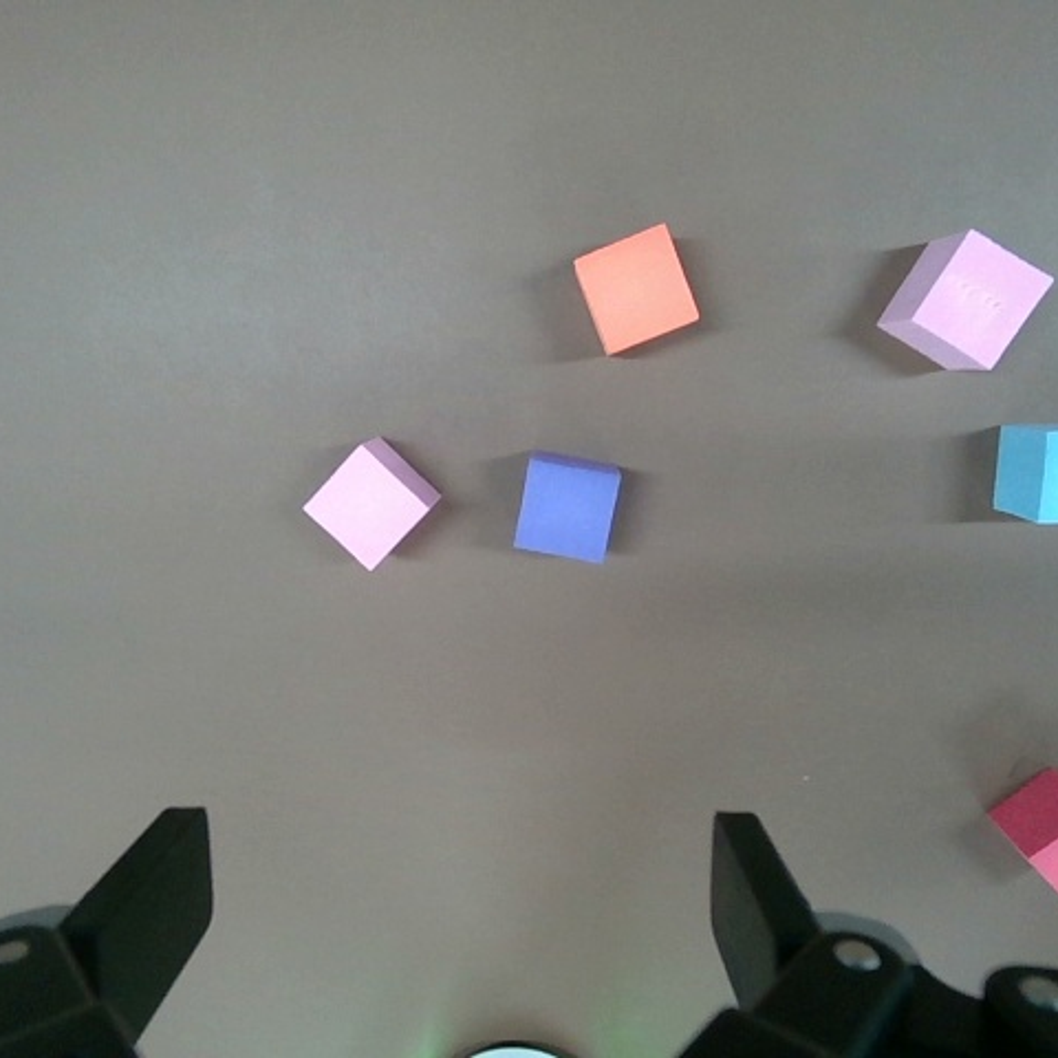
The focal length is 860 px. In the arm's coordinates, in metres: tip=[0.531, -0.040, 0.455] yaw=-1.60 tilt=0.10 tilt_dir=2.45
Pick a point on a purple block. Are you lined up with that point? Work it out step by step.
Purple block: pixel (567, 508)
Going straight down, the gripper lands at: (534, 533)
Gap right in the image ≈ 0.022 m
Gap up in the image ≈ 0.017 m
Image right, in the arm's axes = (cos(yaw), sin(yaw)) = (cos(-1.60), sin(-1.60)) = (-0.029, -1.000)
Image up, in the arm's axes = (-sin(yaw), cos(yaw)) = (1.000, -0.029)
Move = gap right * image right + gap up * image up = 0.022 * (-0.029, -1.000) + 0.017 * (1.000, -0.029) = (0.016, -0.022) m
Target = tip + move = (0.531, -0.040) + (0.016, -0.022) = (0.547, -0.062) m
Distance to move = sqrt(0.016^2 + (-0.022)^2) = 0.027 m
Lined up (within 0.02 m)? 0.027 >= 0.02, so no
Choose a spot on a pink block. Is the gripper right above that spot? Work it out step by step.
Pink block: pixel (373, 503)
Going straight down, the gripper lands at: (534, 533)
Gap right in the image ≈ -0.106 m
Gap up in the image ≈ 0.021 m
Image right, in the arm's axes = (cos(yaw), sin(yaw)) = (cos(-1.60), sin(-1.60)) = (-0.029, -1.000)
Image up, in the arm's axes = (-sin(yaw), cos(yaw)) = (1.000, -0.029)
Move = gap right * image right + gap up * image up = -0.106 * (-0.029, -1.000) + 0.021 * (1.000, -0.029) = (0.024, 0.105) m
Target = tip + move = (0.531, -0.040) + (0.024, 0.105) = (0.555, 0.065) m
Distance to move = sqrt(0.024^2 + 0.105^2) = 0.108 m
Lined up (within 0.02 m)? 0.108 >= 0.02, so no
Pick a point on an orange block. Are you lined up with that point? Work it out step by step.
Orange block: pixel (638, 289)
Going straight down, the gripper lands at: (534, 533)
Gap right in the image ≈ 0.067 m
Gap up in the image ≈ 0.152 m
Image right, in the arm's axes = (cos(yaw), sin(yaw)) = (cos(-1.60), sin(-1.60)) = (-0.029, -1.000)
Image up, in the arm's axes = (-sin(yaw), cos(yaw)) = (1.000, -0.029)
Move = gap right * image right + gap up * image up = 0.067 * (-0.029, -1.000) + 0.152 * (1.000, -0.029) = (0.150, -0.071) m
Target = tip + move = (0.531, -0.040) + (0.150, -0.071) = (0.681, -0.111) m
Distance to move = sqrt(0.150^2 + (-0.071)^2) = 0.166 m
Lined up (within 0.02 m)? 0.166 >= 0.02, so no
